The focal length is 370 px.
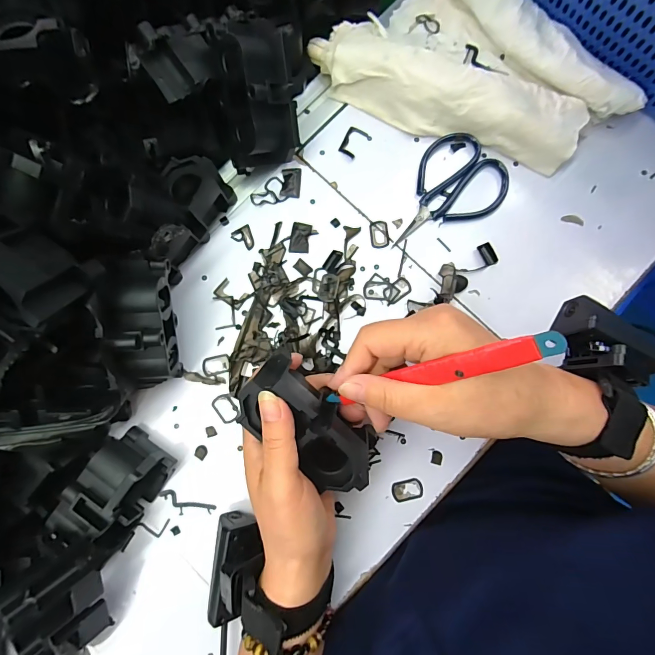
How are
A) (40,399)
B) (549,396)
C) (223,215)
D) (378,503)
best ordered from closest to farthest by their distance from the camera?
(549,396) → (40,399) → (378,503) → (223,215)

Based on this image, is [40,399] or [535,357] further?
[40,399]

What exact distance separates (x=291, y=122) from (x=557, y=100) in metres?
0.226

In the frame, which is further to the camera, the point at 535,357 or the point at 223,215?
the point at 223,215

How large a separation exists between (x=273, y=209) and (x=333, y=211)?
0.177 ft

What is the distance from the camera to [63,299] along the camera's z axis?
0.677 feet

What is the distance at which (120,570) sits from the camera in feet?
0.984

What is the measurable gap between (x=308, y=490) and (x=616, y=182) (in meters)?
0.372

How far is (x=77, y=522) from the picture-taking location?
26.6cm

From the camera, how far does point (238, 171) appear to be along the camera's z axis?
0.337 m

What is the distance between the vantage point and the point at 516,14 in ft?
1.022

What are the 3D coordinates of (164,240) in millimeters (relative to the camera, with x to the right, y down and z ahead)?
(-115, -61, 258)

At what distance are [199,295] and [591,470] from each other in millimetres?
327

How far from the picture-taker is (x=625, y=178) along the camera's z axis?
1.083ft

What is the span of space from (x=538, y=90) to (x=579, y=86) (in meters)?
0.032

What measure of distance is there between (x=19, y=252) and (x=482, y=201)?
0.338 metres

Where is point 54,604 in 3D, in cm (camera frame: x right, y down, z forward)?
(-17.4, 17.7, 23.3)

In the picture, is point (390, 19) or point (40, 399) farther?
point (390, 19)

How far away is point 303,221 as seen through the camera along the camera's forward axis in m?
0.331

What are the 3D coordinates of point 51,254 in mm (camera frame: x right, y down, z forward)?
(-160, -42, 211)

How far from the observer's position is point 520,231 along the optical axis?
0.324 metres

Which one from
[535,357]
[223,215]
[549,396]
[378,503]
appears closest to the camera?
[535,357]

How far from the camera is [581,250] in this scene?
0.322 metres
